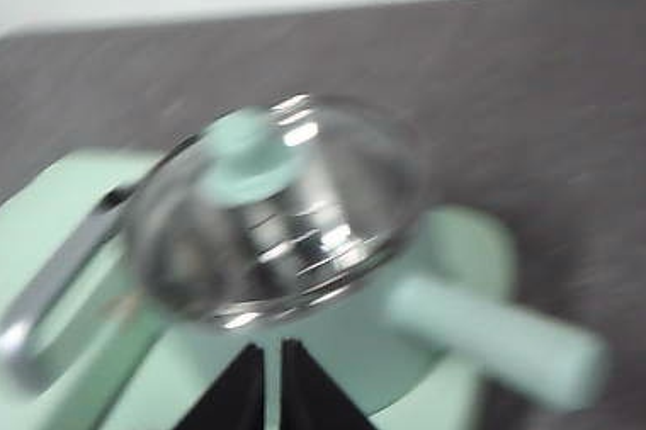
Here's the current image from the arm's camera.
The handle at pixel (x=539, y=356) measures 3 centimetres across.
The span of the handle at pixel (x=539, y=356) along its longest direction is 9 centimetres.
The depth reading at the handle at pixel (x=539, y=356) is 29 centimetres.
